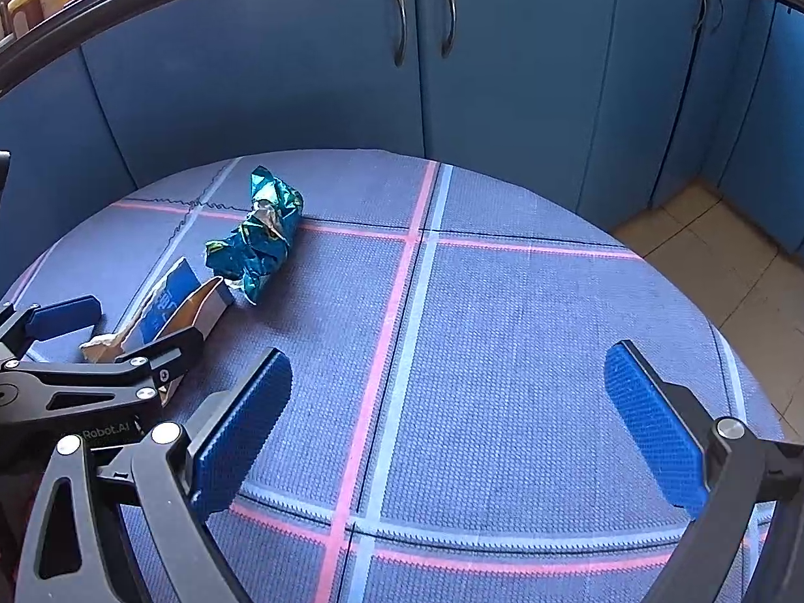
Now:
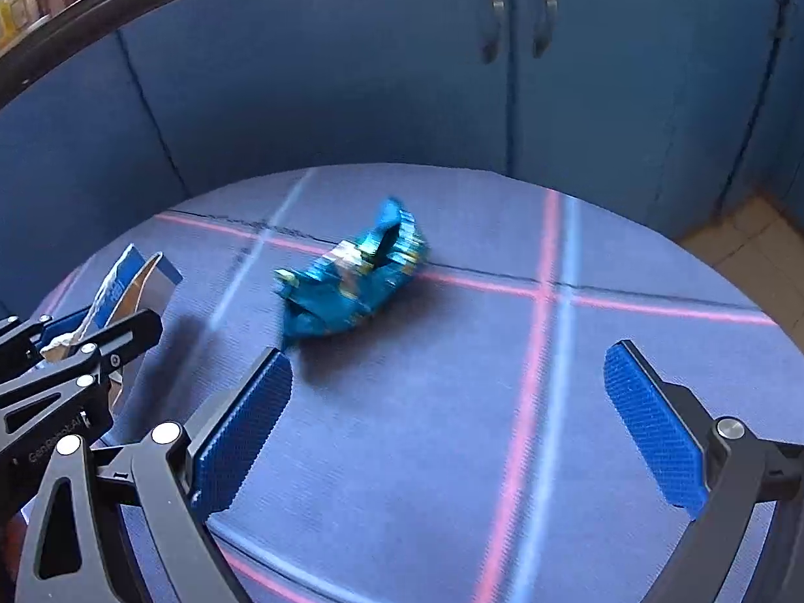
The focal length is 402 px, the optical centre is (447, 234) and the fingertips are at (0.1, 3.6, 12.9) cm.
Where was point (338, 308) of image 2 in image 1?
[256, 266]
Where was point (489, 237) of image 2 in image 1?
[371, 196]
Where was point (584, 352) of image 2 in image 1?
[444, 281]
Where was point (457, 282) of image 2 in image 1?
[341, 232]
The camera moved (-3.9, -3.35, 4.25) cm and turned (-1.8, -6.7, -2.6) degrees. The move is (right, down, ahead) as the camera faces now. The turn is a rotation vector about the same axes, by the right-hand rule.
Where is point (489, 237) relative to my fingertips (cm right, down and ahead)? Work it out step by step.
Match in image 1: (371, 196)
Lens distortion: small
Corrected for the turn = (371, 196) rotated by (1.8, 6.7, 2.6) degrees = (421, 182)
Disparity in x = 421 - 489 = -68 px
Pixels from centre = 421 - 447 = -26 px
Depth = (focal length * move right - pixels from centre * move ahead) / disparity = (402 * (-3.9) - (-26) * 4.25) / (-68) = (-1567.8 - (-110.5)) / (-68) = -1457.3 / (-68) = 21.4 cm
Right of the camera = (x - centre x) * depth / focal length = (489 - 447) * 21.4 / 402 = 2.2 cm
Down from the camera = (y - centre y) * depth / focal length = (237 - 234) * 21.4 / 402 = 0.2 cm
Offset = (right, down, depth) - fingertips = (2.2, 0.2, 21.4) - (0.1, 3.6, 12.9) = (2.1, -3.4, 8.5) cm
Between the fingers? no
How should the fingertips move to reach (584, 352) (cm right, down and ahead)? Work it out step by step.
Match in image 1: (444, 281)
Lens distortion: too large to triangulate
Depth ~ 16.3 cm
Right of the camera ~ 6.0 cm
Down from the camera ~ 5.1 cm
Offset = (right, down, depth) - fingertips = (6.0, 5.1, 16.3) - (0.1, 3.6, 12.9) = (5.9, 1.5, 3.4) cm
Between the fingers? no
